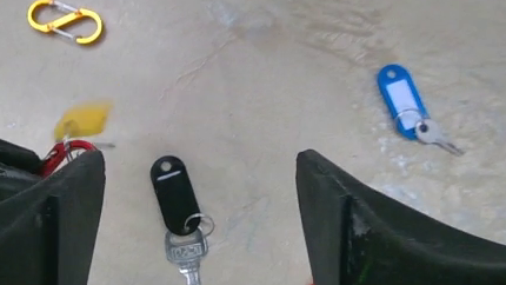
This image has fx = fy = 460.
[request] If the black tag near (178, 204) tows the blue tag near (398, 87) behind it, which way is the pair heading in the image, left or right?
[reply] Left.
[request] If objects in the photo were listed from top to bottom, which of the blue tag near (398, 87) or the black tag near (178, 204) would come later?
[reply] The black tag.
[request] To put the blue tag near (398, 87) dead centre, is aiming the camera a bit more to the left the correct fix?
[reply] No.
